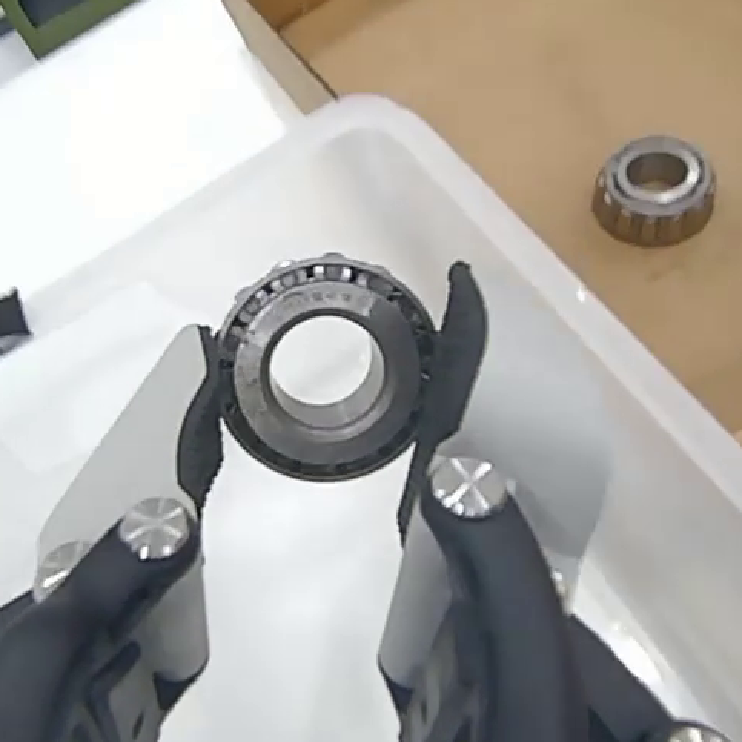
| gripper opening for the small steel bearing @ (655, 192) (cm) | 3.6 |
